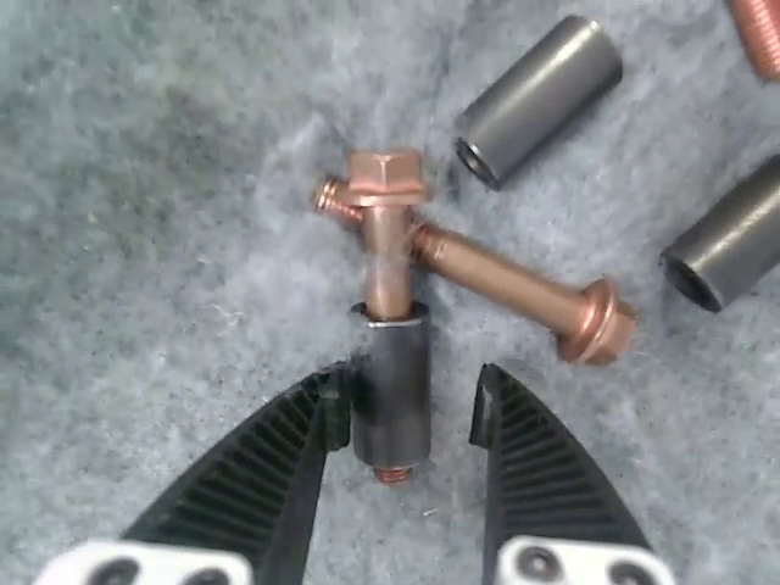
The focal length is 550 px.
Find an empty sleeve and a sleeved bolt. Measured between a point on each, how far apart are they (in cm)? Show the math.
Empty sleeve: pixel (536, 96), depth: about 11.6 cm
Sleeved bolt: pixel (393, 416), depth: about 12.3 cm
Difference across the image: about 7.5 cm
Depth difference = 12.3 - 11.6 = 0.7 cm
Distance = sqrt(difference across the image^2 + depth difference^2) = sqrt(7.5^2 + 0.7^2) = 7.5 cm
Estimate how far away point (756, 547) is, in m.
0.140
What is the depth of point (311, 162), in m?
0.125
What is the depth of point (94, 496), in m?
0.133
